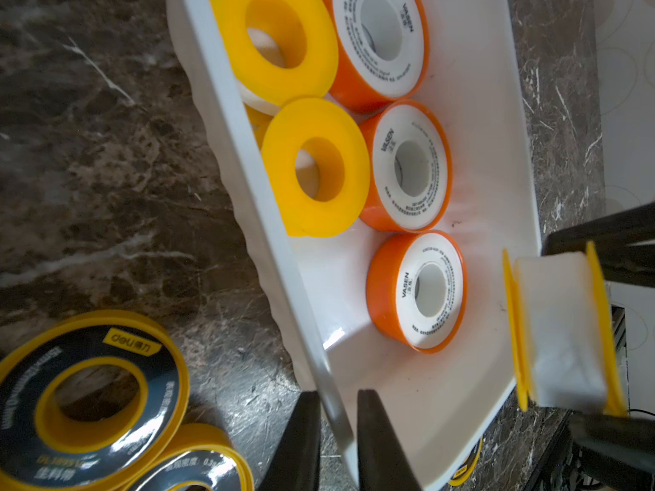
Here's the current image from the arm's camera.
**Question:** in this photo, which way does the white storage box located at (x=444, y=392) have to slide to end up at the ringed yellow spool located at (x=30, y=453): right or left?
**Answer:** Left.

**Question:** With respect to the camera, is the ringed yellow spool located at (x=30, y=453) moved farther or closer when it's brought to the white storage box located at (x=444, y=392)?
**Answer:** Farther.

